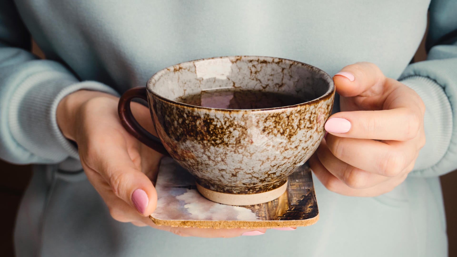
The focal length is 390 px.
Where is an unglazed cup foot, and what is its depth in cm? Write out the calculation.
Location: (242, 197)
Opposite edges: (202, 195), (285, 191)
Apparent span = √((285 - 202)² + (195 - 191)²) = 83 px
Real span ≈ 5.4 cm
Distance = focal length × real span / apparent span = 390 × 5.4 / 83 = 25.4 cm
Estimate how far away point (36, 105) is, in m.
0.339
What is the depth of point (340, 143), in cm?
24.6
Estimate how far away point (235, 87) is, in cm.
29.5
